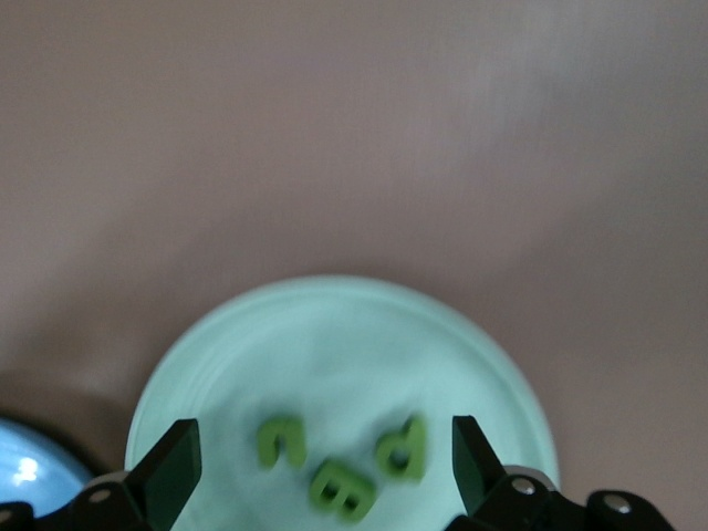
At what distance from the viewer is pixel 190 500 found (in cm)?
22.1

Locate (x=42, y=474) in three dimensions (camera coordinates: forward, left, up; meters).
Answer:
(0.226, 0.167, -0.110)

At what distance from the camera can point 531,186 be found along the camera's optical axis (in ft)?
0.664

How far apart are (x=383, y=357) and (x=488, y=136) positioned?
0.386ft

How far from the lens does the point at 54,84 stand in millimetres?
216

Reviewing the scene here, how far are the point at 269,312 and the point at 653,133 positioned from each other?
19.6 cm

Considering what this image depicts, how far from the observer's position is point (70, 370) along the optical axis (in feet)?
0.755

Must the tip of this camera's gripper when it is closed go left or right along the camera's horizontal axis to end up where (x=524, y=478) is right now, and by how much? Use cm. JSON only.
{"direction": "right", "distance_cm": 5.3}

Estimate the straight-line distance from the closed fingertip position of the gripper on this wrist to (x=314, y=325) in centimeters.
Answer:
5.6

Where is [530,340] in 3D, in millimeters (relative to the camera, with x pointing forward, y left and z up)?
(210, -85, -36)

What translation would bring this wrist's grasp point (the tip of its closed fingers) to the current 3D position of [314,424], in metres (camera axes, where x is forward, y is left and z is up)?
(0.054, 0.010, -0.020)

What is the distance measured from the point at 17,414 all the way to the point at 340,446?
0.181 metres

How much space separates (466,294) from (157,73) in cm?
18.8

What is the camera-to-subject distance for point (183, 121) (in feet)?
0.697

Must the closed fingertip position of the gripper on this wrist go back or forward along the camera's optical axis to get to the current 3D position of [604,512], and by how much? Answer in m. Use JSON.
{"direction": "back", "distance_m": 0.071}

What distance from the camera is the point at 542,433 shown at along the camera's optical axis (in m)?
0.186

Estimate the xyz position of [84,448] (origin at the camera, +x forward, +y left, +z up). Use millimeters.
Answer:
(234, 150, -100)

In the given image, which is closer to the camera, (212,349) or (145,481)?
(145,481)

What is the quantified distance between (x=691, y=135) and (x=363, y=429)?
20.9 centimetres

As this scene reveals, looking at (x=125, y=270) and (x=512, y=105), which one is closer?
(x=512, y=105)

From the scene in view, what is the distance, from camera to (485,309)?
0.210 meters

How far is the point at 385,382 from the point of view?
21.3 centimetres

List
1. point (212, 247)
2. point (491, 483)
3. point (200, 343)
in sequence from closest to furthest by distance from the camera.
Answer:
point (491, 483)
point (200, 343)
point (212, 247)

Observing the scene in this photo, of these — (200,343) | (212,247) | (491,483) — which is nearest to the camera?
(491,483)

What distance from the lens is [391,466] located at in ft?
0.699

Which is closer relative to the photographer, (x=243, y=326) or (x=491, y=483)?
(x=491, y=483)

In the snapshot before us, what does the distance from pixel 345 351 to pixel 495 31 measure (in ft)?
0.548
